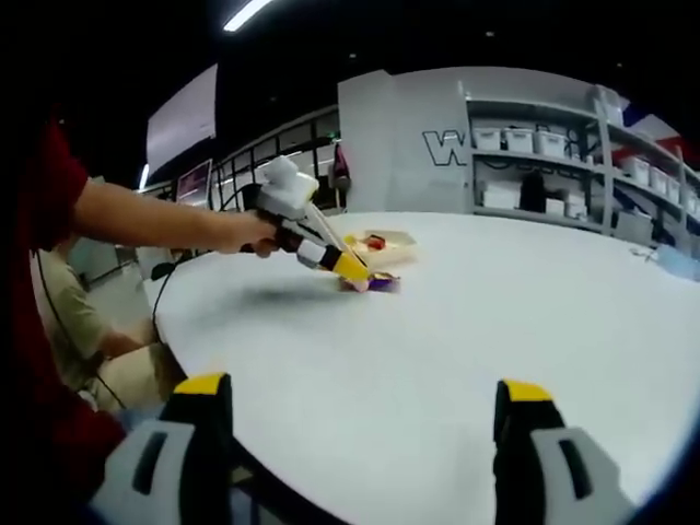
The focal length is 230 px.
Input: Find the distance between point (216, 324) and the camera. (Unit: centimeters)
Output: The depth is 25.6 centimeters.
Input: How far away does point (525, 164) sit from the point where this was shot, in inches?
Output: It's about 66.3 inches away.
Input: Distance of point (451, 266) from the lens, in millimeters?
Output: Roughly 385 millimeters from the viewpoint.
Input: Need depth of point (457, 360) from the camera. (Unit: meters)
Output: Depth: 0.172 meters.
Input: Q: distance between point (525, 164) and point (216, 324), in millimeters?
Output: I'd say 2647 millimeters.
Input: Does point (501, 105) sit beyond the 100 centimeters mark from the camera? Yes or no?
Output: yes
